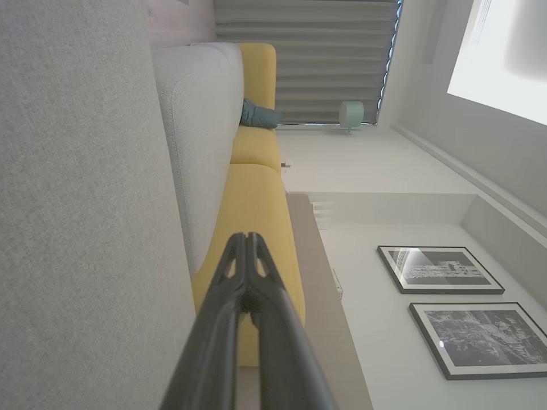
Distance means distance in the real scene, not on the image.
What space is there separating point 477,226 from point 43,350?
2.623 metres

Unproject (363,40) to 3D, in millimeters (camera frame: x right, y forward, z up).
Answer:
(1048, 3436, 1943)

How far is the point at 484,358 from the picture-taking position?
4.241ft

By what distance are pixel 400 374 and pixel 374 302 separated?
0.413 metres

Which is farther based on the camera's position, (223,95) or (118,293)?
(223,95)

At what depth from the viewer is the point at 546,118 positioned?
1.928 meters

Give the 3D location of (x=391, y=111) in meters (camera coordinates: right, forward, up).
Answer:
(1.551, 3.883, 1.230)

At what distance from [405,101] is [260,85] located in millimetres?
2118

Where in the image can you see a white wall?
(381, 342)

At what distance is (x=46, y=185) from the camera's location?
153 millimetres

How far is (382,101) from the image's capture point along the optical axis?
3794 millimetres

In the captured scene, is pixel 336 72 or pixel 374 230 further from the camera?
pixel 336 72

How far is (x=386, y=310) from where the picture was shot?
1.540 metres

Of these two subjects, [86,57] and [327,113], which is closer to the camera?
[86,57]

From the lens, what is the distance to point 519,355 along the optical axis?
51.77 inches

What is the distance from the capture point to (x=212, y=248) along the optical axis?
97.9 centimetres

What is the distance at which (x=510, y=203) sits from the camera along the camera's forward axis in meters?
2.070

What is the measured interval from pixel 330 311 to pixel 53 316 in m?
1.149
